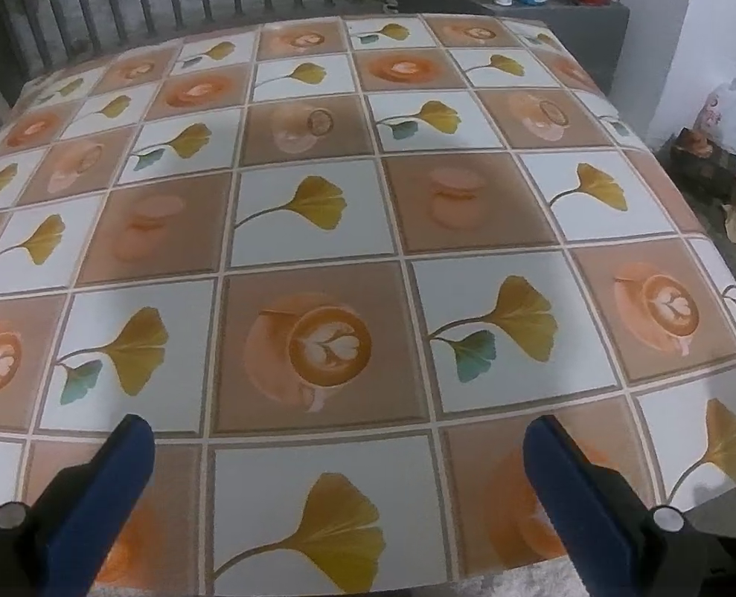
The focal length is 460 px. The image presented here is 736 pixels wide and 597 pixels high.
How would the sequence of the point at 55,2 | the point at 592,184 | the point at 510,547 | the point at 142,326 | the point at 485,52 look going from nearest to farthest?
the point at 510,547, the point at 142,326, the point at 592,184, the point at 485,52, the point at 55,2

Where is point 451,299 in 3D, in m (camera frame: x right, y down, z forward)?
(0.045, 0.000, 0.243)

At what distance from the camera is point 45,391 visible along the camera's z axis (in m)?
0.201

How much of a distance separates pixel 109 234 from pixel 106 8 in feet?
7.469

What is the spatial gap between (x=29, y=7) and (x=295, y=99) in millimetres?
2354

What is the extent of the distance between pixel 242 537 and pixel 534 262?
0.698 ft

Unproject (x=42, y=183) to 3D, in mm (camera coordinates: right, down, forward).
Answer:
(-281, -102, 318)

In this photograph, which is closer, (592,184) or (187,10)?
(592,184)

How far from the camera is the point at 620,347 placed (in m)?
0.222

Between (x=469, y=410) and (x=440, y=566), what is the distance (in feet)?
0.238

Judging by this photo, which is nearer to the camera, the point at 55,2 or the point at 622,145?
the point at 622,145

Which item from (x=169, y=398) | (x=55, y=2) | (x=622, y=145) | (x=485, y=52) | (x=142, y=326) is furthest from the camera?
(x=55, y=2)

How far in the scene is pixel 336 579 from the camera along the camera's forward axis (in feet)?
0.516

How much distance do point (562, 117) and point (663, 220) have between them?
135 millimetres

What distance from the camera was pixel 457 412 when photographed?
0.203 metres

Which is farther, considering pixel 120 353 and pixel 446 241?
pixel 446 241

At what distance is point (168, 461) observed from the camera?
18.4 centimetres

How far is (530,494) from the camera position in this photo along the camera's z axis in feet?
0.586

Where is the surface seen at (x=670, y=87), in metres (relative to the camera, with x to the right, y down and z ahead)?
(0.914, -0.618, 1.038)

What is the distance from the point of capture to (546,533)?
16.7cm

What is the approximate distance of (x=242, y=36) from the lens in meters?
0.486

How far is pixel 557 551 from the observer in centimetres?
16.2

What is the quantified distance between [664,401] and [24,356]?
0.358 m
